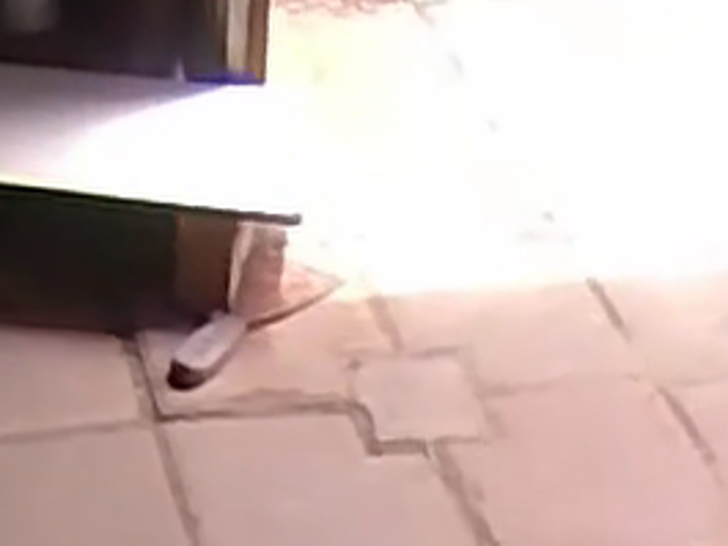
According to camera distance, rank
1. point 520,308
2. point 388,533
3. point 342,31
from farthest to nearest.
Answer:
point 342,31, point 520,308, point 388,533

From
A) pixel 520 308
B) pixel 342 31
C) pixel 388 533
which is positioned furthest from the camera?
pixel 342 31

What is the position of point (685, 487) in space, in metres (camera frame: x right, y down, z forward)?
(0.241, 0.161, 1.322)

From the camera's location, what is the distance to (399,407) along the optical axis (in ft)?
4.450

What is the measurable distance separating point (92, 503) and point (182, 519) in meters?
0.067

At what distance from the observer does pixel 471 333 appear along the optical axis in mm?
1388

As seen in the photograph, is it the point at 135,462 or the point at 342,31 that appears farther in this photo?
the point at 342,31

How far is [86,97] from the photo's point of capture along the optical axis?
1428mm

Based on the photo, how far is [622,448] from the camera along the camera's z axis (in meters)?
1.337

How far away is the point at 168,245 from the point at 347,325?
156mm

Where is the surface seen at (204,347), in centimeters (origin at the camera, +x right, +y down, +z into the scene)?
(-12.4, 5.8, 135.9)

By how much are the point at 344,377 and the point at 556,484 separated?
0.608ft

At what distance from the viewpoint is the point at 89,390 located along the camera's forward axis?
1339 millimetres

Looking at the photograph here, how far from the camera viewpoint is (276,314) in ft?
4.610

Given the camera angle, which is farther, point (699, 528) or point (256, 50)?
point (256, 50)

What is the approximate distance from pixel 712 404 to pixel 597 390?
0.359 ft

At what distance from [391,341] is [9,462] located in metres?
0.315

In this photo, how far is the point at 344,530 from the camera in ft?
4.139

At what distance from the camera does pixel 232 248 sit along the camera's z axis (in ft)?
4.532

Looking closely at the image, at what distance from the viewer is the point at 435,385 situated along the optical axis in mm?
1370

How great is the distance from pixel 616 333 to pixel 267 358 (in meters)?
0.290

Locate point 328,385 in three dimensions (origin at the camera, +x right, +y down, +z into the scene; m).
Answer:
(-0.028, 0.088, 1.364)
